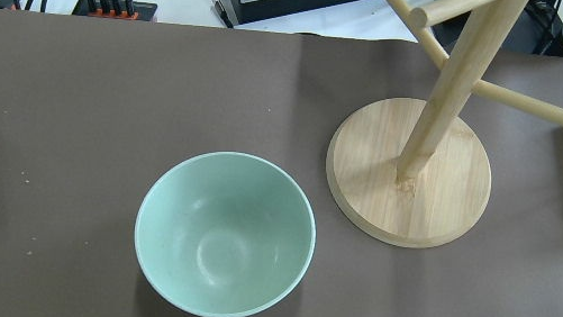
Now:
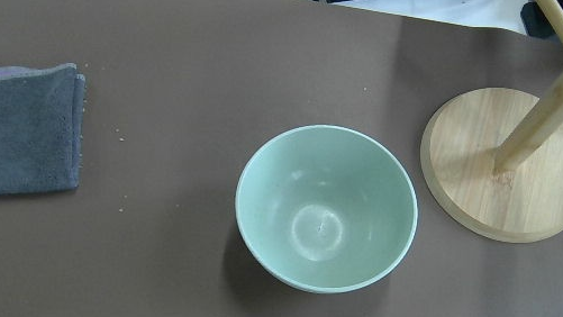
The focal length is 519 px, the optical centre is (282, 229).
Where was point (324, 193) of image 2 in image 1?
[230, 218]
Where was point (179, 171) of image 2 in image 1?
[87, 208]
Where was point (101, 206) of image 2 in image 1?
[9, 251]
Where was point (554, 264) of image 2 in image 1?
[460, 265]
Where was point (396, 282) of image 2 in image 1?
[308, 298]
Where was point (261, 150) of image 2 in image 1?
[158, 182]
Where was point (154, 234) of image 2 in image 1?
[64, 274]
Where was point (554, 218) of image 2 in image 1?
[457, 220]
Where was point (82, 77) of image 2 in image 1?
out of view
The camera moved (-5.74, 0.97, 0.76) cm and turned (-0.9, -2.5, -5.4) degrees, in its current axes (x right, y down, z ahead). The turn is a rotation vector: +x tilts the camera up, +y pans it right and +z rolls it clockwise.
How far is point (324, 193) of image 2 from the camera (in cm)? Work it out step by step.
Same point in image 1: (230, 218)
Lens distortion: small
Without the rotation = (230, 218) rotated by (0.9, 2.5, 5.4) degrees = (254, 206)
Shift in x = 254 − 324 = -70 px
Pixels from centre = 254 − 282 = -28 px
Depth = (focal length × move right − pixels from centre × move ahead) ÷ shift = (519 × (-5.74) − (-28) × 0.76) ÷ (-70) = (-2979.06 − (-21.28)) ÷ (-70) = -2957.78 ÷ (-70) = 42.3 cm
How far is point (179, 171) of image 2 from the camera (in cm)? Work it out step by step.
Same point in image 1: (87, 208)
Lens distortion: small
Without the rotation = (87, 208) rotated by (0.9, 2.5, 5.4) degrees = (115, 183)
Shift in x = 115 − 179 = -64 px
Pixels from centre = 115 − 282 = -167 px
Depth = (focal length × move right − pixels from centre × move ahead) ÷ shift = (519 × (-5.74) − (-167) × 0.76) ÷ (-64) = (-2979.06 − (-126.92)) ÷ (-64) = -2852.14 ÷ (-64) = 44.6 cm
